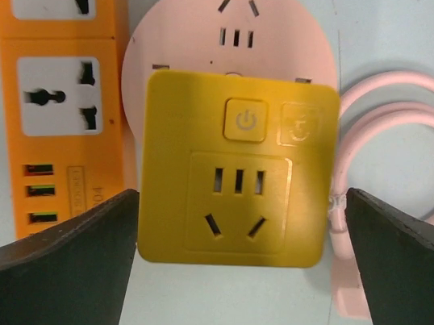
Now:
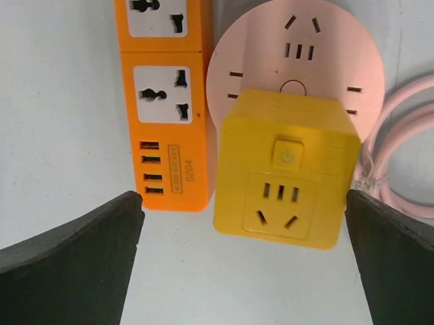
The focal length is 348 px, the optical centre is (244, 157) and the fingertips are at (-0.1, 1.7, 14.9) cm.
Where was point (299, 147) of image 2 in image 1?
[261, 105]
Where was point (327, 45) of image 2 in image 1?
[269, 30]
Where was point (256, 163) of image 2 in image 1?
[200, 136]
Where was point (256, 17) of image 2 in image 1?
out of view
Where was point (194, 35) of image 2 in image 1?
[104, 17]
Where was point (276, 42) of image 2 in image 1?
[208, 27]
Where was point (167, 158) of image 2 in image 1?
[65, 186]
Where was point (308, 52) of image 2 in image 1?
[247, 38]
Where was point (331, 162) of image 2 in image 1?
[306, 128]
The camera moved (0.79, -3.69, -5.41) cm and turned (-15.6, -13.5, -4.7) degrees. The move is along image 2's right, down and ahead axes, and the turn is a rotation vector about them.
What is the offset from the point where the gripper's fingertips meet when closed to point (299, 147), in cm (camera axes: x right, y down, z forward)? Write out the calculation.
In image 1: (261, 105)
Lens distortion: small
With the camera's turn undone = (261, 105) rotated by (15.6, 13.5, 4.7) degrees = (360, 2)
Shift in y = 2 − 147 = -145 px
Pixels from centre = 2 − 157 = -155 px
Depth = (focal length × move down − pixels from centre × move ahead) / shift = (348 × (-3.69) − (-155) × (-5.41)) / (-145) = (-1284.12 − 838.55) / (-145) = -2122.67 / (-145) = 14.6 cm
Right of the camera = (x − centre x) × depth / focal length = (299 − 244) × 14.6 / 348 = 2.3 cm
Down from the camera = (y − centre y) × depth / focal length = (147 − 157) × 14.6 / 348 = -0.4 cm
Offset = (right, down, depth) − fingertips = (2.3, -0.4, 14.6) − (-0.1, 1.7, 14.9) = (2.4, -2.1, -0.3) cm
Between the fingers? maybe
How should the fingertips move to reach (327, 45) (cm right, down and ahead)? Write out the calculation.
In image 1: (269, 30)
Lens distortion: small
With the camera's turn undone = (269, 30) rotated by (15.6, 13.5, 4.7) degrees = (384, -97)
Shift in y = -97 − 45 = -142 px
Pixels from centre = -97 − 157 = -254 px
Depth = (focal length × move down − pixels from centre × move ahead) / shift = (348 × (-3.69) − (-254) × (-5.41)) / (-142) = (-1284.12 − 1374.14) / (-142) = -2658.26 / (-142) = 18.7 cm
Right of the camera = (x − centre x) × depth / focal length = (327 − 244) × 18.7 / 348 = 4.5 cm
Down from the camera = (y − centre y) × depth / focal length = (45 − 157) × 18.7 / 348 = -6.0 cm
Offset = (right, down, depth) − fingertips = (4.5, -6.0, 18.7) − (-0.1, 1.7, 14.9) = (4.6, -7.7, 3.8) cm
Between the fingers? no
